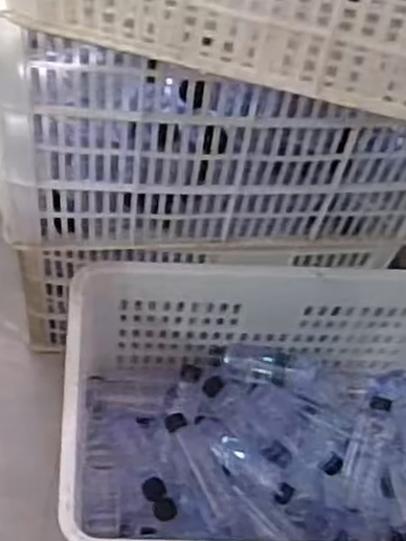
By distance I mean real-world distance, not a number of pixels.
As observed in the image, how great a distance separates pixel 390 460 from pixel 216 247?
0.435 metres

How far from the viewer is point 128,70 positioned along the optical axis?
0.835 m

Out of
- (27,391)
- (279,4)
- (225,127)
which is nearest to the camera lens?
(279,4)

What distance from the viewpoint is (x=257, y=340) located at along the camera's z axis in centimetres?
122.6

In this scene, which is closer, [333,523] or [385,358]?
[333,523]

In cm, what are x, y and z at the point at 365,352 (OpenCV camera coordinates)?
(27.2, 14.0, 128.7)

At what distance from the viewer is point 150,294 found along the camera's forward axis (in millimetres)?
1149

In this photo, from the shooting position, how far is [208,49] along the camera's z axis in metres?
0.691

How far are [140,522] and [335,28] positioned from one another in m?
0.759

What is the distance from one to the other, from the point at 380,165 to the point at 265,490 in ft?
1.610

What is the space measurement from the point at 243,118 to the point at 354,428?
0.547 metres

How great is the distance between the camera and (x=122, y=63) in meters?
0.829

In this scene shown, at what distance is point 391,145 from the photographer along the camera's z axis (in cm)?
95.7

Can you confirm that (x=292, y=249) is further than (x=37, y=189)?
Yes

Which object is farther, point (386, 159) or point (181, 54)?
point (386, 159)

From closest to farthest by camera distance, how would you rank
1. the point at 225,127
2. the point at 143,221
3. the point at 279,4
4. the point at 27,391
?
the point at 279,4 < the point at 225,127 < the point at 143,221 < the point at 27,391

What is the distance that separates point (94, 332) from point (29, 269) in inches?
5.48

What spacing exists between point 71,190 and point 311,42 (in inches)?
15.57

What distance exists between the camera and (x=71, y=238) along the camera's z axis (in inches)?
40.16

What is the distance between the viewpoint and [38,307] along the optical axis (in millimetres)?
1233

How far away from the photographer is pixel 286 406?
1.170m

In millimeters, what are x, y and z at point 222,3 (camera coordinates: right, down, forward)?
(14, -214, 662)

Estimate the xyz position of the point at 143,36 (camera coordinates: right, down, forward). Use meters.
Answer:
(-0.053, -0.200, 0.693)
